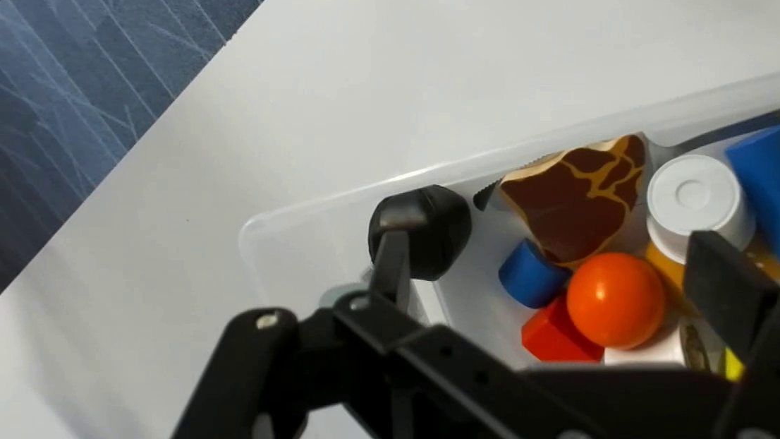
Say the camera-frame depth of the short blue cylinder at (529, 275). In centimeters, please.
It's roughly 30.2cm from the lens.
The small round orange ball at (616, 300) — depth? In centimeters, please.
Approximately 26.2cm.
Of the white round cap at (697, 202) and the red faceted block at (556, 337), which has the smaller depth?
The white round cap is in front.
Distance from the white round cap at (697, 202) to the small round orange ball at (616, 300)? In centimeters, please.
Best guess: 6.8cm.
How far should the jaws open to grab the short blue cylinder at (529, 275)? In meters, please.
Approximately 0.035m.
